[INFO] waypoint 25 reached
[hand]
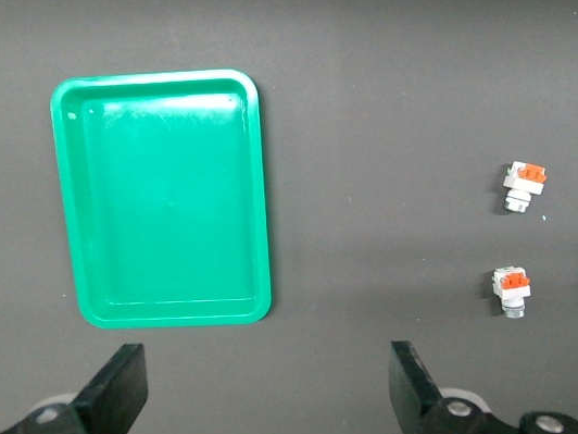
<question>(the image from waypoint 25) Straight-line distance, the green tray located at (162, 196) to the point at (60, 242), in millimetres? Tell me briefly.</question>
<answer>Approximately 163 mm.</answer>
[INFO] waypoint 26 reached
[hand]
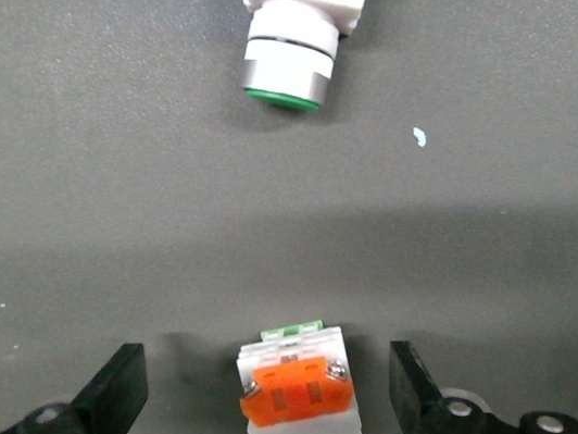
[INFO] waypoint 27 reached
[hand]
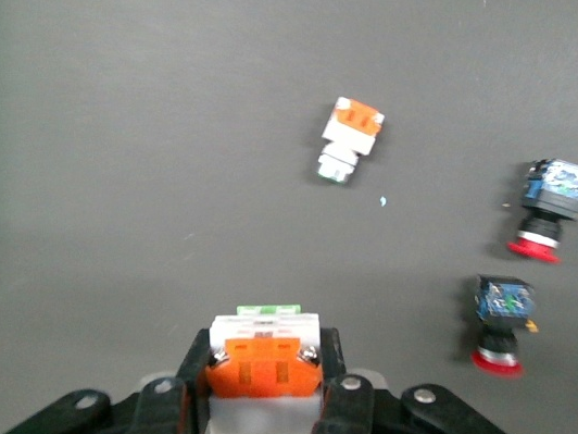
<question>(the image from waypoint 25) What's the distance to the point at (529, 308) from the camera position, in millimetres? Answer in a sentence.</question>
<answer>That's 582 mm.</answer>
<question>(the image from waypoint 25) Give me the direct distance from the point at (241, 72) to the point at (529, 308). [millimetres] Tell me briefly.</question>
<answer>Close to 509 mm.</answer>
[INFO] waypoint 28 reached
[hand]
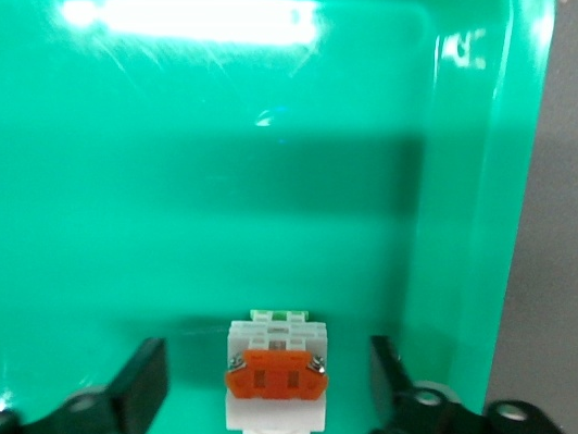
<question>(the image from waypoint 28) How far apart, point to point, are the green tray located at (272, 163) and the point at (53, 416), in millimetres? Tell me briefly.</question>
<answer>Roughly 101 mm.</answer>
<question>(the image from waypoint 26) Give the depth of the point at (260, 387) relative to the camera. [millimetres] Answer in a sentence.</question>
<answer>That's 136 mm.</answer>
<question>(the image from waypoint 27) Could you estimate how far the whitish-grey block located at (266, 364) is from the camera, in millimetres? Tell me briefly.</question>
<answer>Roughly 130 mm.</answer>
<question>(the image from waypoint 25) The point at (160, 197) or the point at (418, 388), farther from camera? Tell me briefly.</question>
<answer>Farther: the point at (160, 197)</answer>
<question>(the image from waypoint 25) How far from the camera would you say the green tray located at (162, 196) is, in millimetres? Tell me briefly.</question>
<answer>Estimated at 573 mm.</answer>
